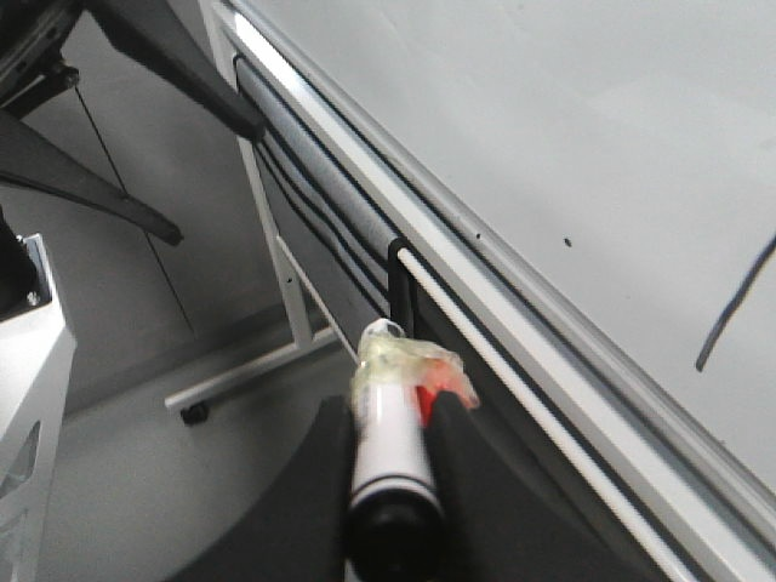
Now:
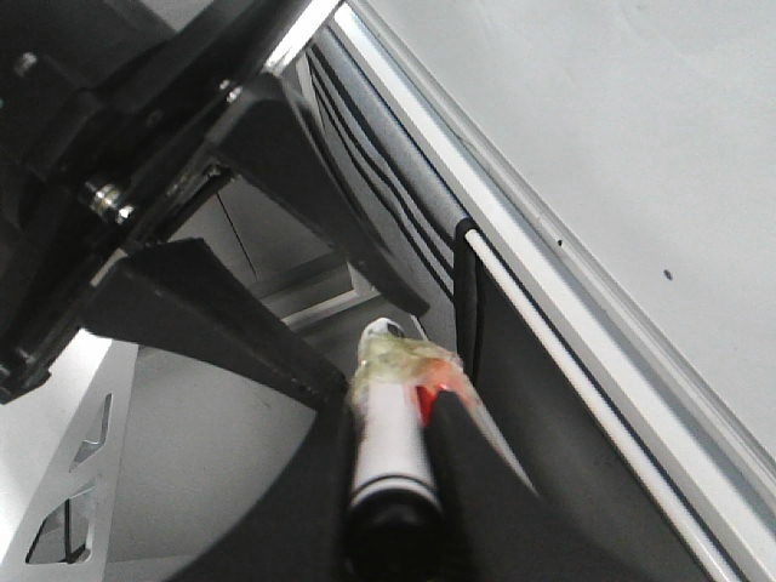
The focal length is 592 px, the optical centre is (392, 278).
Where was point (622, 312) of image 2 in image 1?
[534, 288]
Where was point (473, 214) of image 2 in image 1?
[405, 231]
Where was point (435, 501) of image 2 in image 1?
on the gripper
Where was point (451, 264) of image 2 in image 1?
[386, 286]
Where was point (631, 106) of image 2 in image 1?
[523, 95]
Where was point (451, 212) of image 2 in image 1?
[383, 234]
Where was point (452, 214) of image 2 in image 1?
[385, 235]
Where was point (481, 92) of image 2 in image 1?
[403, 110]
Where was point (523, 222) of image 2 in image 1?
[447, 231]
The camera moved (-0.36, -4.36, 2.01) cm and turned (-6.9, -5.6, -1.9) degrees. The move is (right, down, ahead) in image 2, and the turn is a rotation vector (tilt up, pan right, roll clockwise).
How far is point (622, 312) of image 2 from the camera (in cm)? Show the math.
Same point in image 1: (534, 288)
Lens distortion: small
Corrected for the turn = (534, 288) rotated by (6.9, 5.6, 1.9) degrees = (599, 222)
Parallax in y = 222 − 312 = -90 px
Pixels from centre = 222 − 278 = -56 px
Depth = (focal length × move down − pixels from centre × move ahead) ÷ parallax = (592 × (-4.36) − (-56) × 2.01) ÷ (-90) = (-2581.12 − (-112.56)) ÷ (-90) = -2468.56 ÷ (-90) = 27.4 cm
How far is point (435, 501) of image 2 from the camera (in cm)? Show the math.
Same point in image 1: it moves with the camera, so can't triangulate
Depth ≈ 8.2 cm
